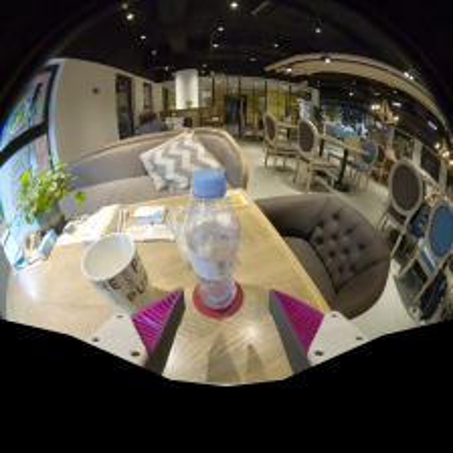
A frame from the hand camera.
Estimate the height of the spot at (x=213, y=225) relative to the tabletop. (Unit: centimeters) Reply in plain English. It's 17.6 centimetres up.
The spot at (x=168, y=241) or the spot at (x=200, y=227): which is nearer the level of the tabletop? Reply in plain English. It's the spot at (x=168, y=241).
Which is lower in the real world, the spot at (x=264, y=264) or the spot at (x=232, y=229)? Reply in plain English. The spot at (x=264, y=264) is lower.
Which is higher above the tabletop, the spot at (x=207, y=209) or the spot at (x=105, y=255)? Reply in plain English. The spot at (x=207, y=209) is higher.
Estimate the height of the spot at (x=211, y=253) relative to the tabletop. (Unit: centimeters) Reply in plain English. Its height is 14.6 centimetres.
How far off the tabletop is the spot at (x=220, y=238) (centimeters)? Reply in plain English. Its height is 16.4 centimetres.
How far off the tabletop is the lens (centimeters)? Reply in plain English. It's 28.1 centimetres up.
